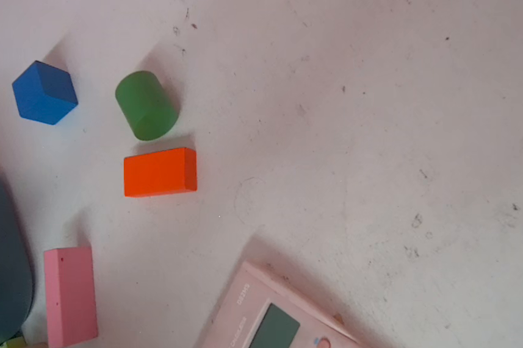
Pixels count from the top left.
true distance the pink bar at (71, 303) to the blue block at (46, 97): 13.9 cm
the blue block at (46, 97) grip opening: 4.6 cm
